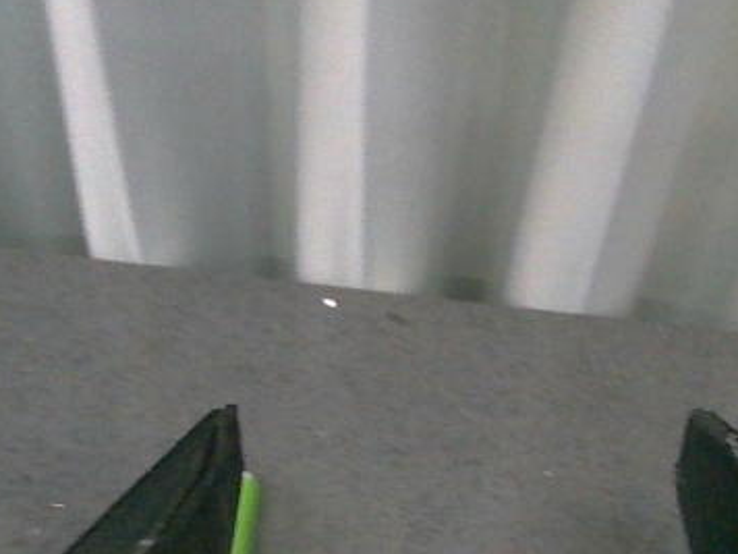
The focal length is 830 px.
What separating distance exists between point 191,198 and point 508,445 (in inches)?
10.38

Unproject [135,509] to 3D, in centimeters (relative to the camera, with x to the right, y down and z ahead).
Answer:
(-2.2, 2.2, 8.0)

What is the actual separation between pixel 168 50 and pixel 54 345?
0.619 ft

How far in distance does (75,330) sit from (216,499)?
0.452 meters

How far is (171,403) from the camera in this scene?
46.7 cm

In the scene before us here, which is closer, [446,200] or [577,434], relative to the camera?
[577,434]

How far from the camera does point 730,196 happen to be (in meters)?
0.546

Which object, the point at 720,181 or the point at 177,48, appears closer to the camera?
the point at 177,48

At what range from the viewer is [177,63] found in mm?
494

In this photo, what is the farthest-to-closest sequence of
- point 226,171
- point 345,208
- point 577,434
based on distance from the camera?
point 226,171
point 345,208
point 577,434

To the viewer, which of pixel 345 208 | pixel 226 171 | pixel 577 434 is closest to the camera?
pixel 577 434

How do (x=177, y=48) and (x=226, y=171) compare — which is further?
(x=226, y=171)

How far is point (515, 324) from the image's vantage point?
0.551 metres

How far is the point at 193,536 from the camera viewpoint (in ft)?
0.268

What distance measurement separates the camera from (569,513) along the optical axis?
0.424m

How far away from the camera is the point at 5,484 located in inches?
16.25

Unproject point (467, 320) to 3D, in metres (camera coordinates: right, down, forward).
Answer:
(0.065, 0.029, 0.550)

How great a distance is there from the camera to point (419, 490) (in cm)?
43.0

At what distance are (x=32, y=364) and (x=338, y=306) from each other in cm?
19.2

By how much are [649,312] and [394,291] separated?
186 millimetres

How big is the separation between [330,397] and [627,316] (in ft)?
0.759

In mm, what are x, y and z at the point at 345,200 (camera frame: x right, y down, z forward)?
(-15, -48, 517)

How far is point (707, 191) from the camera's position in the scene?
21.29 inches
